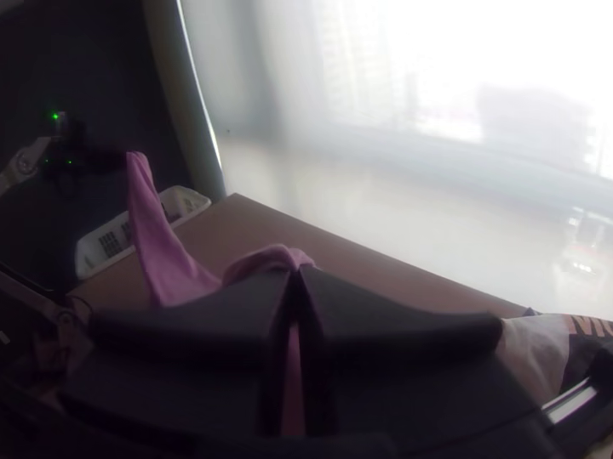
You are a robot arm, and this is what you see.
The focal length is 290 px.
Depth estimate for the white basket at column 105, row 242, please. ~105.6 cm
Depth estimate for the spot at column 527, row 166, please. ~43.3 cm
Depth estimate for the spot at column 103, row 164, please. ~42.2 cm
